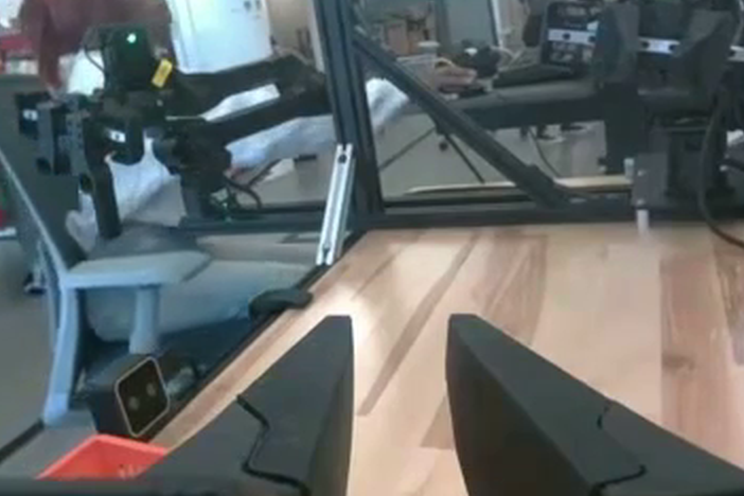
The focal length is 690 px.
- How far is the small square orange plastic bin at pixel (109, 458) in front of your fingers, counting only the gripper's forward direction in millimeters? Roughly is fine.
- 200 millimeters ahead.
- Shift needed to aim at the small square orange plastic bin at pixel (109, 458), excluding any forward motion in millimeters? Roughly is fine.
- Roughly 130 millimeters to the left and 188 millimeters down.
